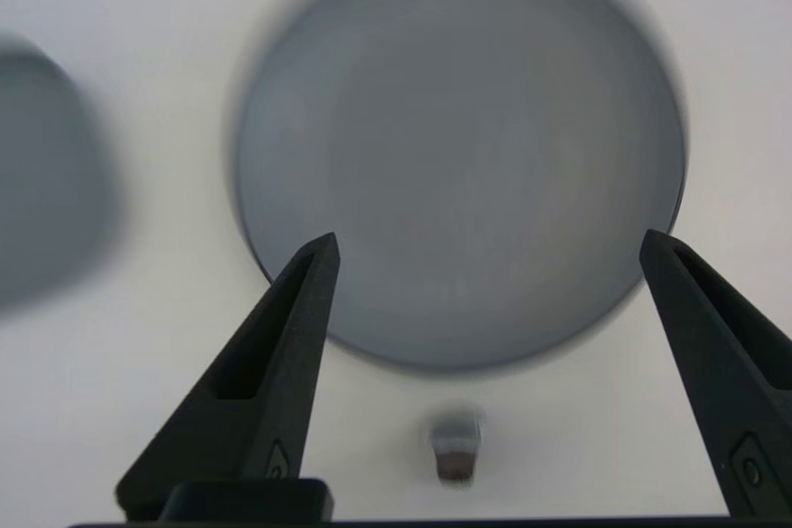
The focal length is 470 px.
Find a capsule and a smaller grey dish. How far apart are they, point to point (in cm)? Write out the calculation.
Capsule: pixel (455, 446), depth ≈ 23.4 cm
Smaller grey dish: pixel (35, 176), depth ≈ 26.7 cm
Gap in the image plane ≈ 27.8 cm
Depth gap = 26.7 - 23.4 = 3.3 cm
Straight-line distance = √(gap in the image plane² + depth gap²) = √(27.8² + 3.3²) = 28.0 cm
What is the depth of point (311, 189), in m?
0.251
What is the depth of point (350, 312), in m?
0.243
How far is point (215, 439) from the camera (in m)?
0.066
